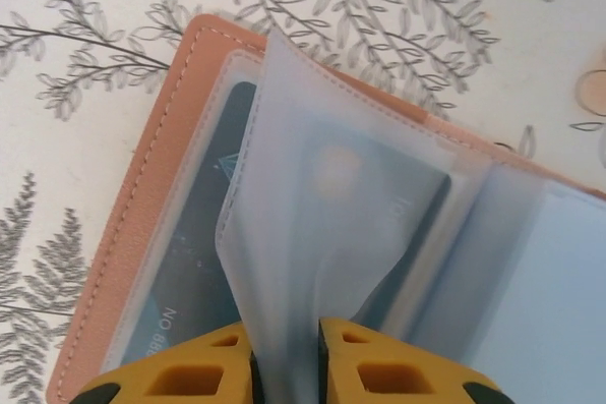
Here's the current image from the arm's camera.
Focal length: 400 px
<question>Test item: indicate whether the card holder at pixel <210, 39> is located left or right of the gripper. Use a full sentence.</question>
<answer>Compared with the jaws, the card holder at pixel <210, 39> is off to the left.</answer>
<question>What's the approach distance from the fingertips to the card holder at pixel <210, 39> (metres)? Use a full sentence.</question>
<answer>Looking down the gripper's axis, the fingertips are behind the card holder at pixel <210, 39> by 0.032 metres.</answer>
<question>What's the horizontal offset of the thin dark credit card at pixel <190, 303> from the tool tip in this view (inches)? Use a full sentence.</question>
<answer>The left/right gap between the gripper fingers and the thin dark credit card at pixel <190, 303> measures 1.0 inches to the left.</answer>
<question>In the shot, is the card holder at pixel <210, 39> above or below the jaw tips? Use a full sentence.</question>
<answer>The card holder at pixel <210, 39> appears above the jaw tips in the shot.</answer>
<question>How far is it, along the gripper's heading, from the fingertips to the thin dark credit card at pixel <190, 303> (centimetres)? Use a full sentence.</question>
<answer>The approach-axis offset between the TCP and the thin dark credit card at pixel <190, 303> is 0.9 centimetres.</answer>
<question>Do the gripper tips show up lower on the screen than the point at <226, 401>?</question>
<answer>No.</answer>
